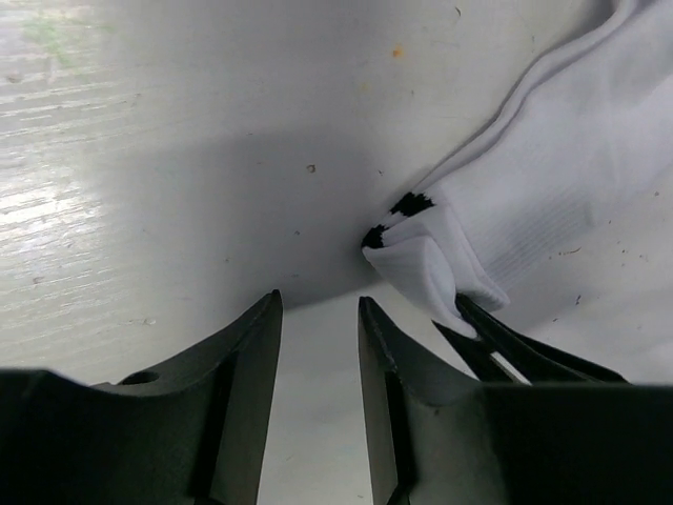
Which one is more in the foreground, the point at [547, 121] or the point at [180, 242]? Checking the point at [547, 121] against the point at [180, 242], the one with less depth is the point at [180, 242].
For the point at [389, 464] and the point at [359, 483], whose distance to the camera is larger? Of the point at [389, 464] and the point at [359, 483], the more remote from the camera is the point at [359, 483].
What's the distance to the point at [44, 167] from the camera position? Round it. The z-distance from the camera to the point at [44, 167] is 4 inches.
From where this photo was taken, how far away is the point at [247, 435]? Round it. From the lens, the point at [247, 435] is about 4 inches away.
What's the as-the-crow-flies distance from the point at [283, 53] to the point at [359, 483]? Round it. From the point at [283, 53] to the point at [359, 483] it is 9 inches.
Please tell me the depth of the point at [283, 53] as seen from the camera. Round it. Seen from the camera, the point at [283, 53] lies at a depth of 4 inches.
Between the point at [247, 435] and the point at [44, 167], what's the distance? Round it. Between the point at [247, 435] and the point at [44, 167], the distance is 3 inches.
